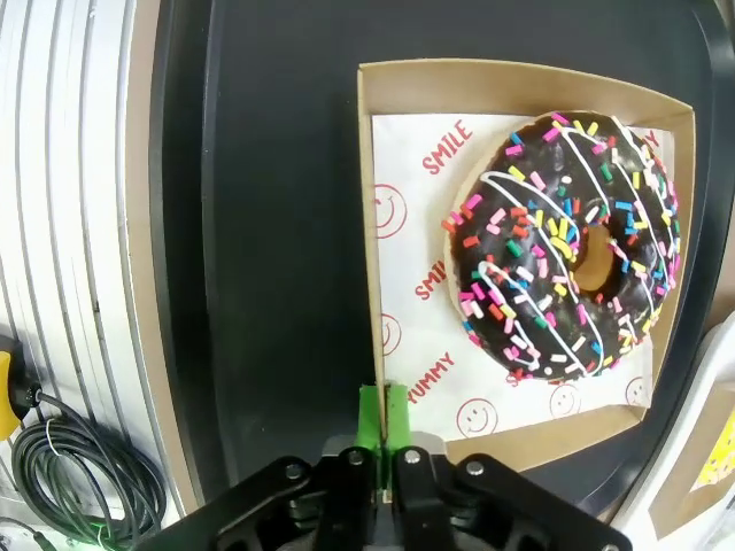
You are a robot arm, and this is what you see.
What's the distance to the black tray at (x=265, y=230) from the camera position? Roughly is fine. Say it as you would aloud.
Thirteen centimetres.
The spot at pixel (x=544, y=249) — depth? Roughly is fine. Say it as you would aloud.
Eleven centimetres.
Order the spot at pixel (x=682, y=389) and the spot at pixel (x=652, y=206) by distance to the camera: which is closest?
The spot at pixel (x=652, y=206).
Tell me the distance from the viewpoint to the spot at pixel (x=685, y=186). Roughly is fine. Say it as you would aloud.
Twelve centimetres.
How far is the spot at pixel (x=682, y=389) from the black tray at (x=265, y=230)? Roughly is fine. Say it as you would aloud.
Twenty-five centimetres.
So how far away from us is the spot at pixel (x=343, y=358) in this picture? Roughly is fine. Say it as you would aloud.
Fifteen centimetres.
